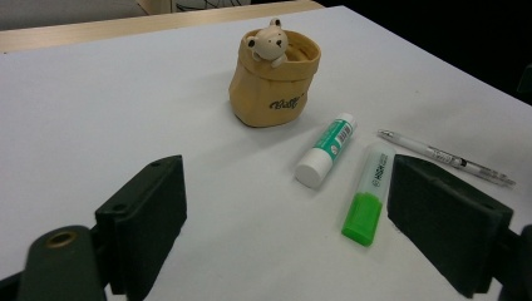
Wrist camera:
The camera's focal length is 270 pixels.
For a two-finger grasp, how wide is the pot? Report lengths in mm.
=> about 75 millimeters
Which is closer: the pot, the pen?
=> the pot
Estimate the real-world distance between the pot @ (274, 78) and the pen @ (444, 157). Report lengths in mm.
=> about 208 millimeters
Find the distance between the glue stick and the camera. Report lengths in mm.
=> about 248 millimeters
